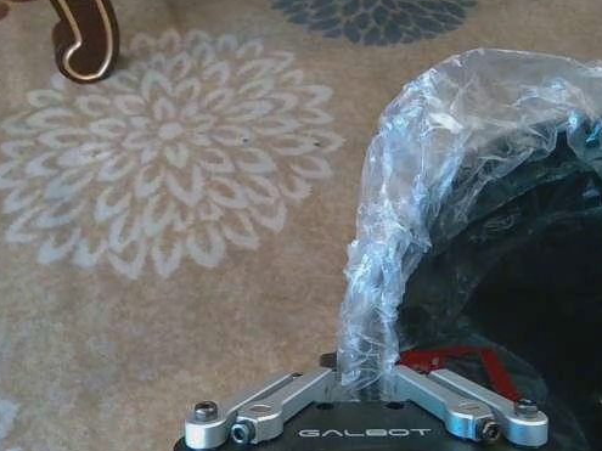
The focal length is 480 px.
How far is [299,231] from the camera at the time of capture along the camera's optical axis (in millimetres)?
555

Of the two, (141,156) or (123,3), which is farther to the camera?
(123,3)

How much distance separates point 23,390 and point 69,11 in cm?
46.4

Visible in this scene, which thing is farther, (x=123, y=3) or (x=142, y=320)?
(x=123, y=3)

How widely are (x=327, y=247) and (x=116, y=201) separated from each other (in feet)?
0.855

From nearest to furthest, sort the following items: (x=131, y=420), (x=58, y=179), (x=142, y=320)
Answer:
(x=131, y=420), (x=142, y=320), (x=58, y=179)

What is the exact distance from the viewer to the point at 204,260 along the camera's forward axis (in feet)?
1.757

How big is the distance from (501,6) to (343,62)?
0.320 metres

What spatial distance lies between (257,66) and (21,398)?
20.67 inches

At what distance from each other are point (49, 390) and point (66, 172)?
280 millimetres

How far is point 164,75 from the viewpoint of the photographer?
719 millimetres

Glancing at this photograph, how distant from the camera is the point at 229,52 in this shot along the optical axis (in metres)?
0.749

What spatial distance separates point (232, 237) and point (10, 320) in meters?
0.241

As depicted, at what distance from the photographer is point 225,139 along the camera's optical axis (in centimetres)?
64.3

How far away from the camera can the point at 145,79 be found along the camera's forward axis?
714 millimetres

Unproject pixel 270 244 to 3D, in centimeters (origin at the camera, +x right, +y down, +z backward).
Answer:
(-3.4, 2.3, -54.6)

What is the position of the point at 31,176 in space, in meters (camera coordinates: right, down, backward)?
(-0.333, -0.059, -0.610)

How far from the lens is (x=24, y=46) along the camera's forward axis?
76.0 cm

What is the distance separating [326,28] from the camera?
783 mm

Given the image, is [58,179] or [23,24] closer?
[58,179]

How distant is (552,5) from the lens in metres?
0.823

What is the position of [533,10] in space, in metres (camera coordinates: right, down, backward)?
(0.397, -0.368, -0.813)

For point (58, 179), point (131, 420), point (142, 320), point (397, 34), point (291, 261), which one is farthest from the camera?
point (397, 34)
